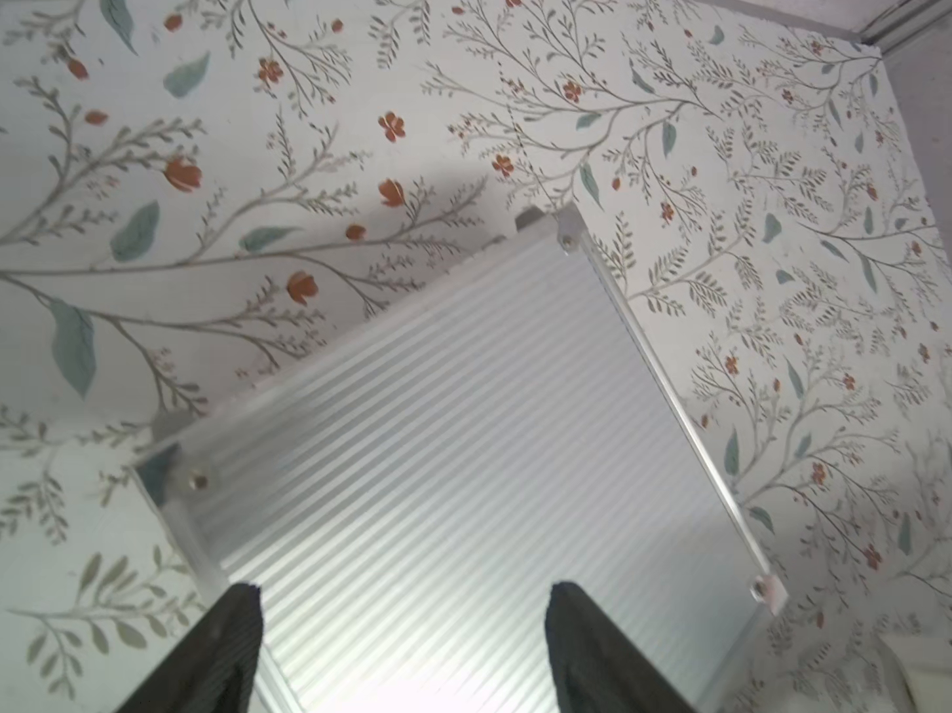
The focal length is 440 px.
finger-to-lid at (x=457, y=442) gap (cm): 8
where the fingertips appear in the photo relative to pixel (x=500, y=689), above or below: above
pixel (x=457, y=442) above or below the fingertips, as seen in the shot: above
